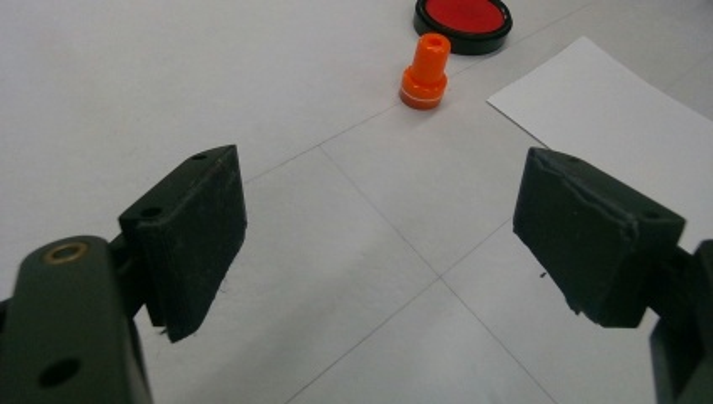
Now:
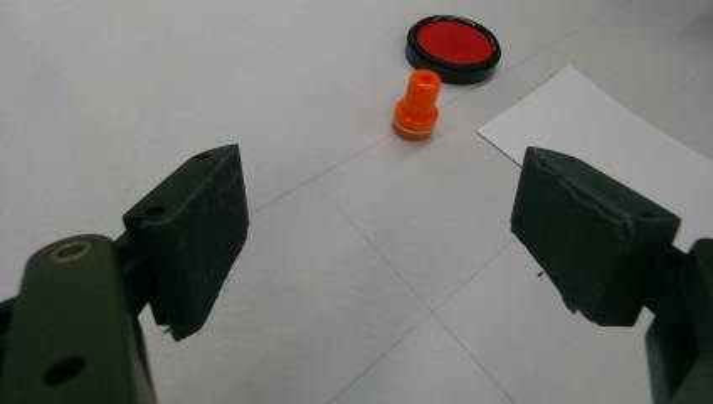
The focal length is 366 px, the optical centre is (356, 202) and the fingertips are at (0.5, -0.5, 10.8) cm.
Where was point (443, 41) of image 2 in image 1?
[452, 9]
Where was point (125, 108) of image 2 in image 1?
[127, 75]
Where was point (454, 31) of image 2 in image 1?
[464, 1]
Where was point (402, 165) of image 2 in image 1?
[410, 133]
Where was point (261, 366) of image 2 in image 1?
[265, 327]
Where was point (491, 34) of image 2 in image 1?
[502, 3]
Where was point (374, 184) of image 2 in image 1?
[380, 151]
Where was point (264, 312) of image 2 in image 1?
[268, 274]
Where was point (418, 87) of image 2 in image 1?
[426, 50]
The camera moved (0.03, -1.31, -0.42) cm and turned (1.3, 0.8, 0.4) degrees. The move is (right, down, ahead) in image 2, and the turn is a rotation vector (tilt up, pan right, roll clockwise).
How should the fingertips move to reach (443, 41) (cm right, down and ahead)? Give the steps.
Same point in image 1: (452, 9)
Lens distortion: small
Without the rotation = (452, 9) rotated by (-1.3, -0.8, -0.4) degrees = (444, 20)
Disparity in y = 20 - 41 = -21 px
Pixels from centre = 20 - 202 = -182 px
Depth = (focal length * move down - pixels from centre * move ahead) / disparity = (366 * (-1.31) - (-182) * (-0.42)) / (-21) = (-479.46 - 76.44) / (-21) = -555.9 / (-21) = 26.5 cm
Right of the camera = (x - centre x) * depth / focal length = (443 - 356) * 26.5 / 366 = 6.3 cm
Down from the camera = (y - centre y) * depth / focal length = (41 - 202) * 26.5 / 366 = -11.7 cm
From the fingertips = (right, down, depth) - fingertips = (6.3, -11.7, 26.5) - (0.5, -0.5, 10.8) = (5.8, -11.2, 15.7) cm
Between the fingers? no
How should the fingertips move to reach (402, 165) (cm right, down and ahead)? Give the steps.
Same point in image 1: (410, 133)
Lens distortion: small
Without the rotation = (410, 133) rotated by (-1.3, -0.8, -0.4) degrees = (404, 141)
Disparity in y = 141 - 165 = -24 px
Pixels from centre = 141 - 202 = -61 px
Depth = (focal length * move down - pixels from centre * move ahead) / disparity = (366 * (-1.31) - (-61) * (-0.42)) / (-24) = (-479.46 - 25.62) / (-24) = -505.08 / (-24) = 21.0 cm
Right of the camera = (x - centre x) * depth / focal length = (402 - 356) * 21.0 / 366 = 2.6 cm
Down from the camera = (y - centre y) * depth / focal length = (165 - 202) * 21.0 / 366 = -2.1 cm
From the fingertips = (right, down, depth) - fingertips = (2.6, -2.1, 21.0) - (0.5, -0.5, 10.8) = (2.1, -1.6, 10.2) cm
Between the fingers? no
